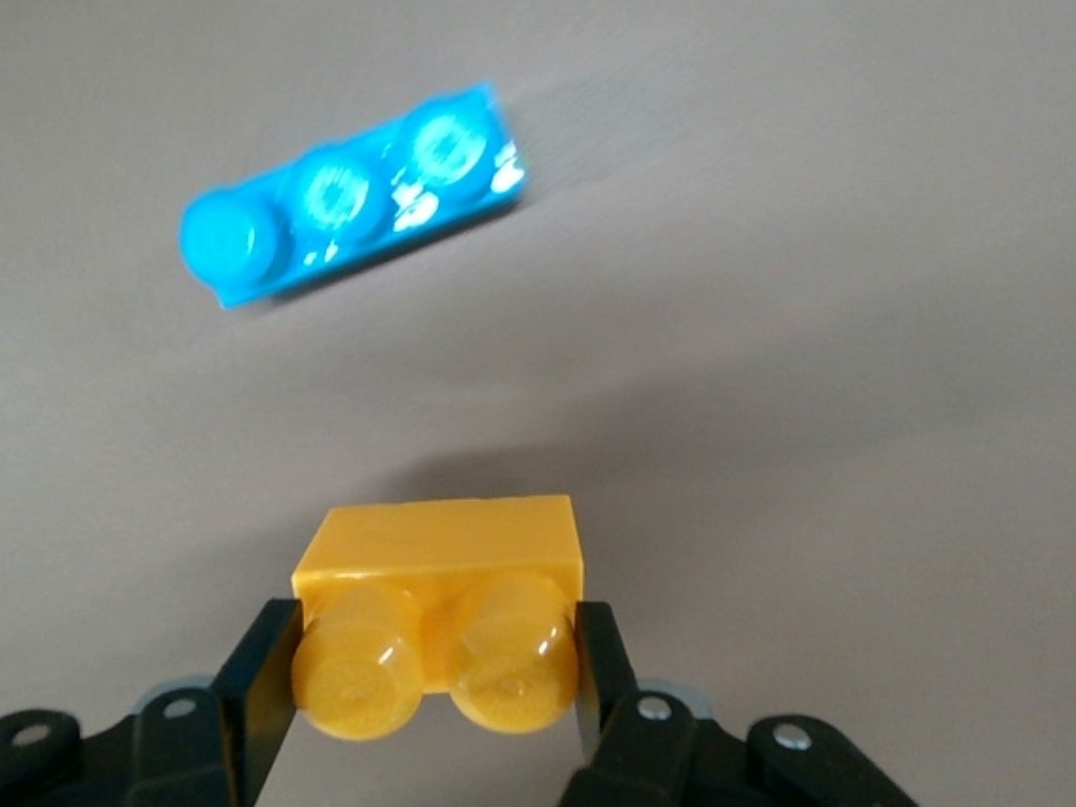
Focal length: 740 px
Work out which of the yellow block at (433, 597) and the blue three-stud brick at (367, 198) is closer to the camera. It looks like the yellow block is nearer.
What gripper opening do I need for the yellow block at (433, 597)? Something like 53 millimeters.
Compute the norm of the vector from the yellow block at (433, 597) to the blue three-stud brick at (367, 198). Around 104 millimeters, point to point.
